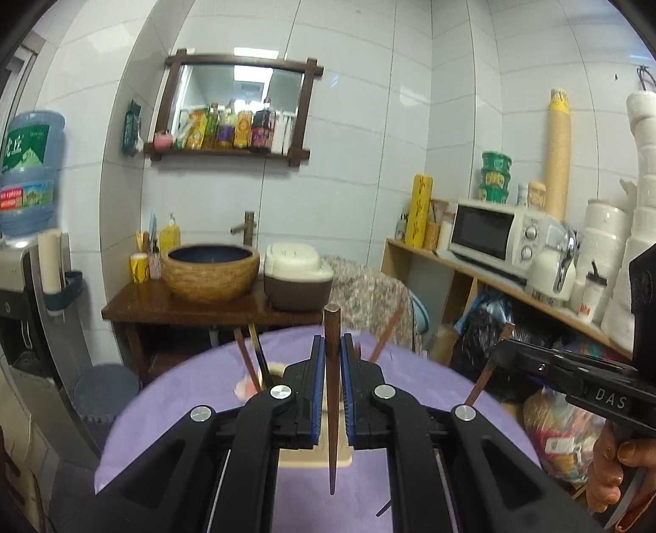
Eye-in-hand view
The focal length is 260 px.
Q1. Does pixel [268, 302] or pixel [446, 253] sit farther from the camera?
a) pixel [446, 253] b) pixel [268, 302]
A1. a

Q2. I need to know which is nearer the camera, pixel [372, 451] or pixel [243, 227].
a) pixel [243, 227] b) pixel [372, 451]
A2. b

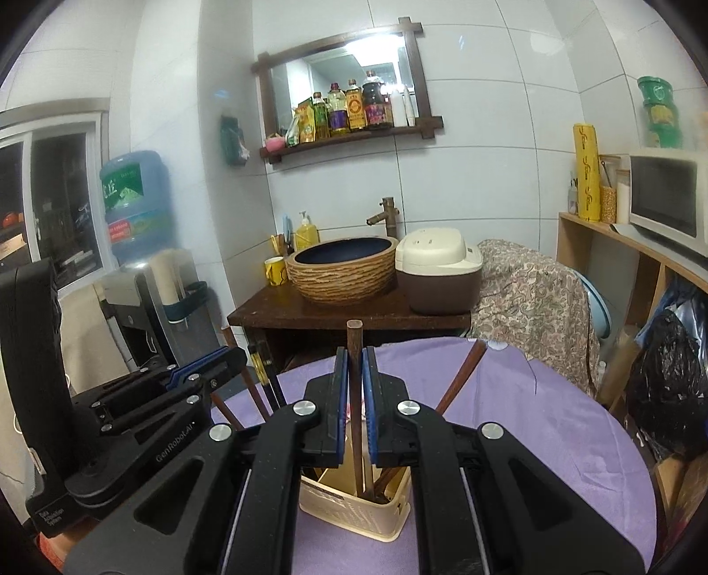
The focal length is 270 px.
Q3. Does pixel [320, 93] or pixel [321, 159] sit farther from the camera?
a) pixel [320, 93] b) pixel [321, 159]
A3. b

Q4. I need to know which is nearer the camera, pixel [244, 339] or pixel [151, 417].
a) pixel [151, 417] b) pixel [244, 339]
A4. a

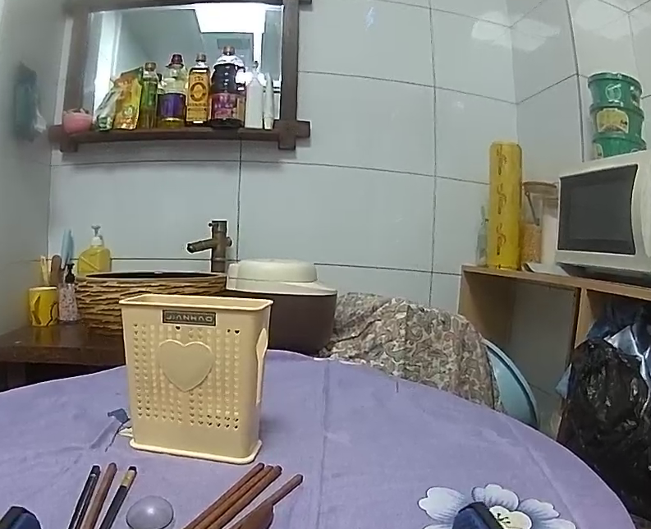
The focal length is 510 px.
Q5. Does pixel [369, 73] or pixel [561, 49] sit farther from the camera?
a) pixel [369, 73] b) pixel [561, 49]
A5. a

